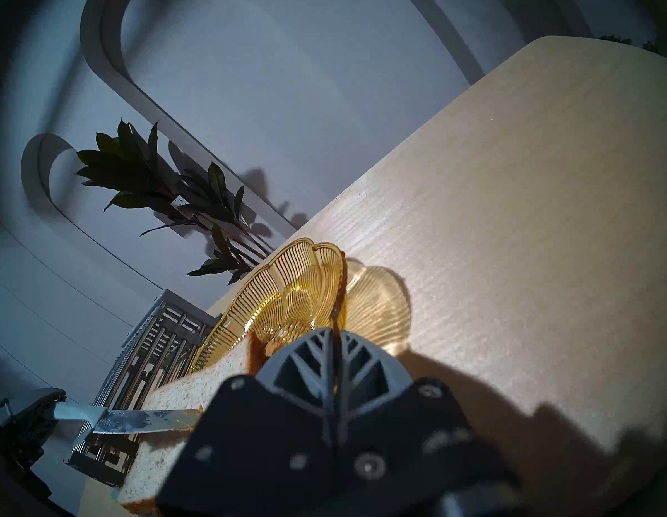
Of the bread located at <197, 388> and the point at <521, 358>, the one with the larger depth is the bread located at <197, 388>.
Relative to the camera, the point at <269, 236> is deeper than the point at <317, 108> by 257 mm.
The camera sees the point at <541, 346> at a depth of 91 mm.
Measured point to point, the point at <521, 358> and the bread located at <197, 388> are 230 mm apart.
